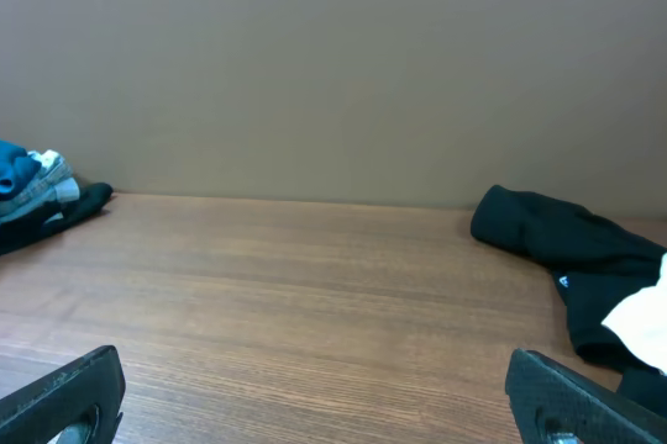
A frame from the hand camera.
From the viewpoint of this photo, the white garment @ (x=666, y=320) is 288 mm away.
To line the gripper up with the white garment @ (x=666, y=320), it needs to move 248 mm right.
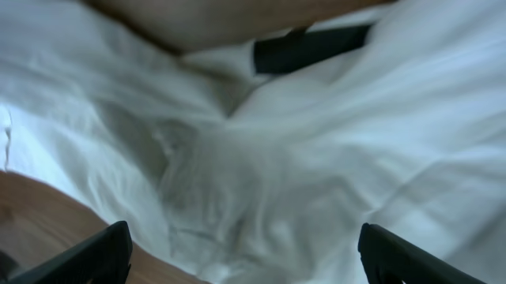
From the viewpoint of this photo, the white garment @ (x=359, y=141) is 142 mm away.
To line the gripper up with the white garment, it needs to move 60 mm right.
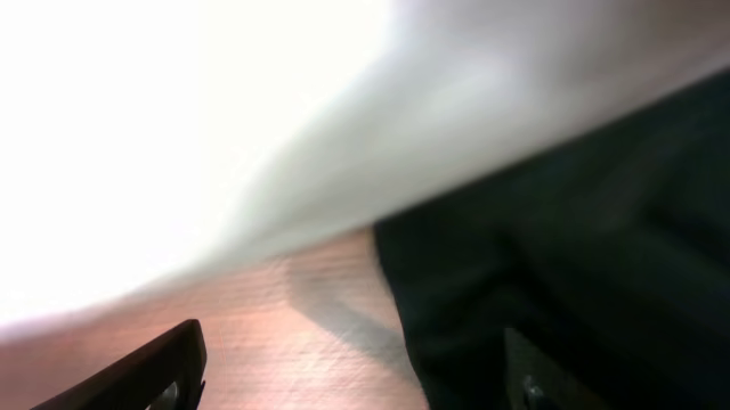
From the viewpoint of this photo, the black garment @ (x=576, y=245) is 96 mm away.
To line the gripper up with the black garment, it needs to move 57 mm right.
